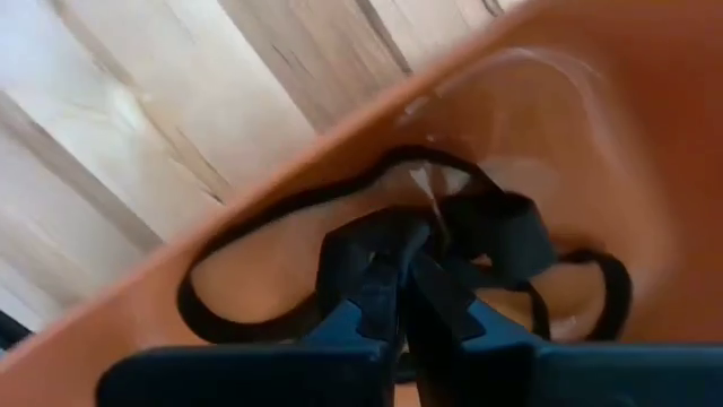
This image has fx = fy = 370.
Locate an orange basket and estimate the distance from the camera (centimeters).

(566,137), 14.6 cm

